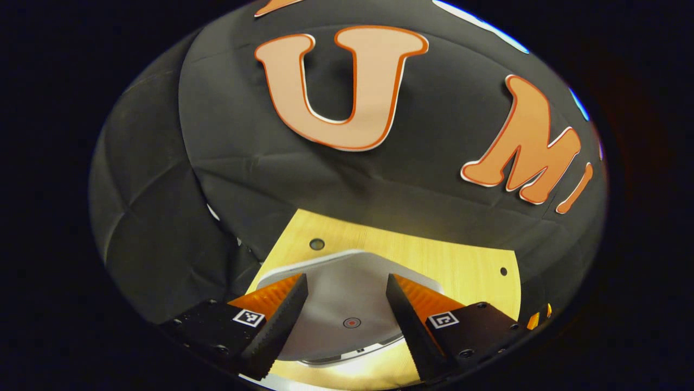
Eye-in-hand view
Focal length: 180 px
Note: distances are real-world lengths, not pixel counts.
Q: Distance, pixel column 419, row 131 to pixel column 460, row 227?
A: 438 millimeters
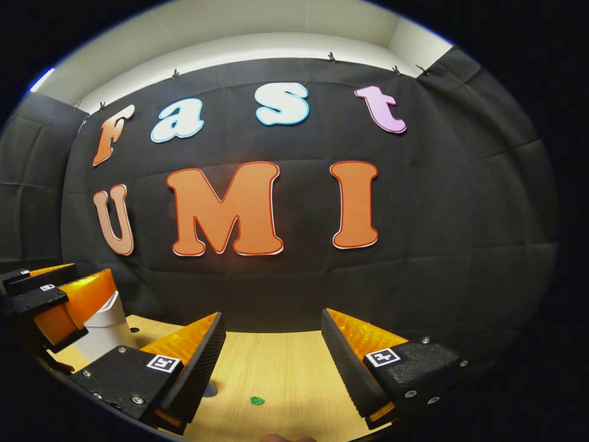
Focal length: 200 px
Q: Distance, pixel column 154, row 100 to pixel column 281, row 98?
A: 580 millimeters
